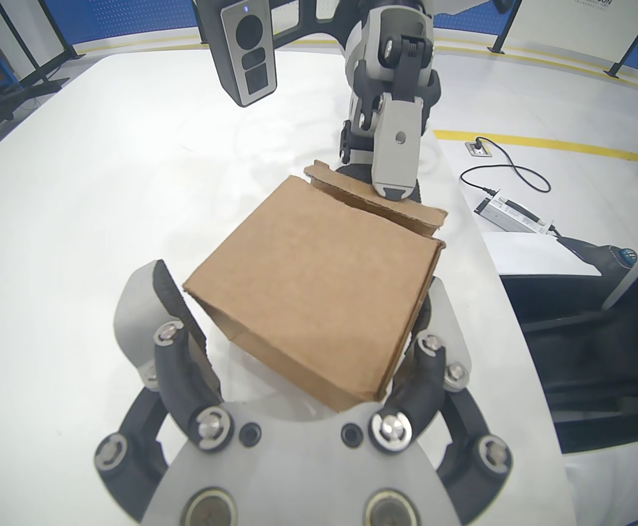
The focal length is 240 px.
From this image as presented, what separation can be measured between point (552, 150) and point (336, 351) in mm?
2030

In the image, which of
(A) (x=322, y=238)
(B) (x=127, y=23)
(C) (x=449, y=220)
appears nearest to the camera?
(A) (x=322, y=238)

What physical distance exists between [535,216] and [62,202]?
1.403m

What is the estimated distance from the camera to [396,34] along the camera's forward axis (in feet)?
0.394

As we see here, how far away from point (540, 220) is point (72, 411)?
54.93 inches

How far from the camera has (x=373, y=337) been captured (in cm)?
8.7

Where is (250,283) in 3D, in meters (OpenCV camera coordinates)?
(-0.022, 0.006, 0.097)

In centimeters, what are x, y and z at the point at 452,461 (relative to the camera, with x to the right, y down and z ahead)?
(4.3, 5.7, 6.6)

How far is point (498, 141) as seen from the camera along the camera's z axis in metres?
1.322

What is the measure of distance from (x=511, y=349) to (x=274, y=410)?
168 millimetres

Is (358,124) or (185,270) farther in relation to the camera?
(185,270)

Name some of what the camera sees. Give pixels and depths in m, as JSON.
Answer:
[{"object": "carton", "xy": [320, 280], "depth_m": 0.099}]

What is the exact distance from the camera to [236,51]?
0.135 m

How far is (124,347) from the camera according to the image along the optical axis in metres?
0.082

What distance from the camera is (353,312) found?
0.302 feet

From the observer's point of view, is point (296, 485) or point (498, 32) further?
point (498, 32)

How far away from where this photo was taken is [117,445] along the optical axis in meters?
0.063

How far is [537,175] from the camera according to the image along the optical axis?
45.96 inches
